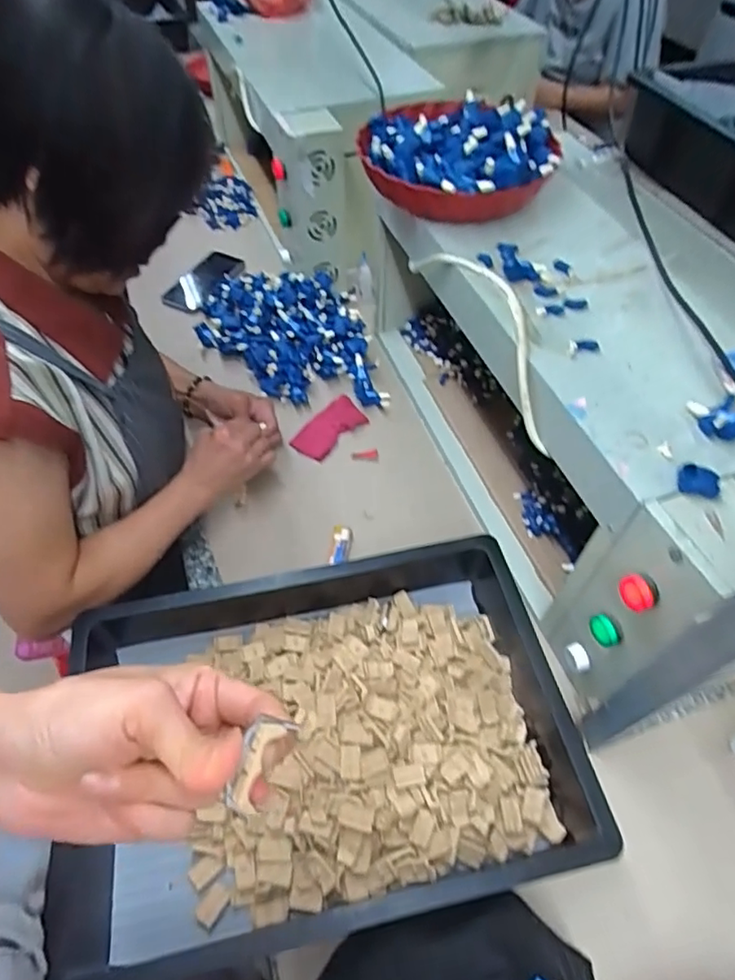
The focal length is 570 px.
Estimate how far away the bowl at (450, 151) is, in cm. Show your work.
Edge pixels: (363, 169), (562, 153)
Physical size across the view ≈ 24.0 cm
Size in the image = √((562 - 363)² + (169 - 153)²) = 200 px
Depth = focal length · physical size / size in the image = 570 · 24.0 / 200 = 68.4 cm
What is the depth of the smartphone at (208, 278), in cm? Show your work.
Edge pixels: (173, 309), (231, 256)
Physical size across the view ≈ 14.6 cm
Size in the image = √((231 - 173)² + (309 - 256)²) = 79 px
Depth = focal length · physical size / size in the image = 570 · 14.6 / 79 = 105.3 cm
